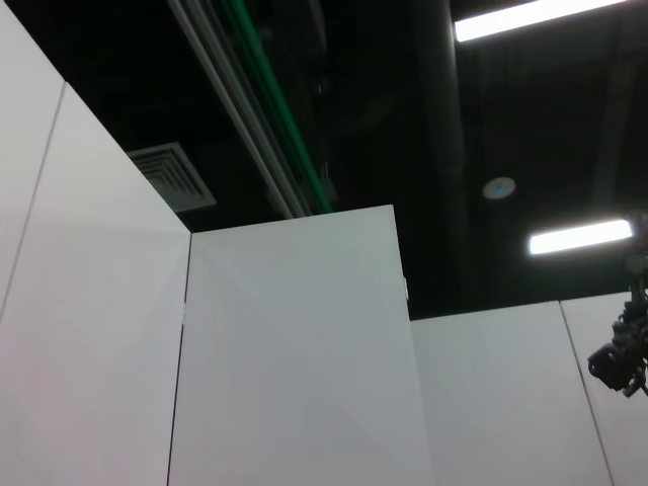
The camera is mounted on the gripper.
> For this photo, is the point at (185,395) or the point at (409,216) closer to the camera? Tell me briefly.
Closer: the point at (185,395)
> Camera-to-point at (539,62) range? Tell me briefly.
Somewhere near 10.0 feet.
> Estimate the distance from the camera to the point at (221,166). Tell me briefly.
Estimated at 11.3 feet.
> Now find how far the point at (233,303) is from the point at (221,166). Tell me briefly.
About 7.9 feet apart.
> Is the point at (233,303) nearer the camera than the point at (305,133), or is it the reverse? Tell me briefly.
The closer one is the point at (233,303).
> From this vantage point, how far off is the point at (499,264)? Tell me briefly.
The point at (499,264) sits about 14.5 feet away.
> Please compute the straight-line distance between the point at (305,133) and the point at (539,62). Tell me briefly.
Straight line: 3.9 feet.
